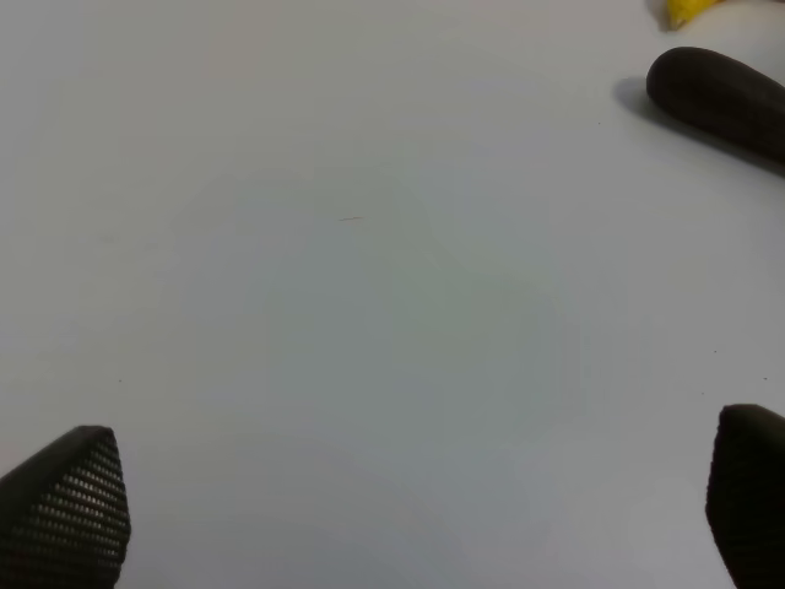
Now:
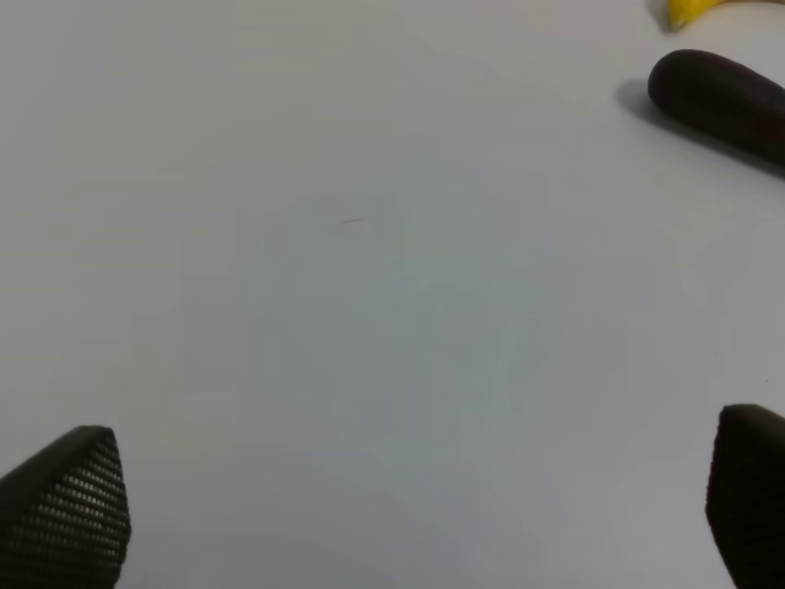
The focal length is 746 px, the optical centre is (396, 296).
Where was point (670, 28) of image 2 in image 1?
[669, 27]
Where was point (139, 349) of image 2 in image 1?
[138, 348]
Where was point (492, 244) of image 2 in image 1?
[491, 243]
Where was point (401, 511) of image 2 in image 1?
[401, 509]
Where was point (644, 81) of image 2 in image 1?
[642, 79]
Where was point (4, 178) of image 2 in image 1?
[3, 178]
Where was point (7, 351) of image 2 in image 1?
[7, 350]
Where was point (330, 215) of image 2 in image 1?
[329, 214]
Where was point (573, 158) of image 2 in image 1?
[572, 157]
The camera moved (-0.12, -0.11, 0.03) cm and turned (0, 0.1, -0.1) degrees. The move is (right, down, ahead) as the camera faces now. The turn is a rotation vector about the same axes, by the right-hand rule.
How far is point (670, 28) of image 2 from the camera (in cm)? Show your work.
Same point in image 1: (669, 27)
Lens distortion: small
Without the rotation = (669, 27) rotated by (0, -0.1, 0.1) degrees = (668, 28)
Disparity in x = 668 − 670 = -2 px, too small to triangulate
Estimated depth ≈ 55.6 cm
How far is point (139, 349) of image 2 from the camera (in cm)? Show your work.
Same point in image 1: (138, 348)
Lens distortion: small
Without the rotation = (138, 348) rotated by (0, -0.1, 0.1) degrees = (136, 348)
Disparity in x = 136 − 139 = -3 px, too small to triangulate
Estimated depth ≈ 41.2 cm
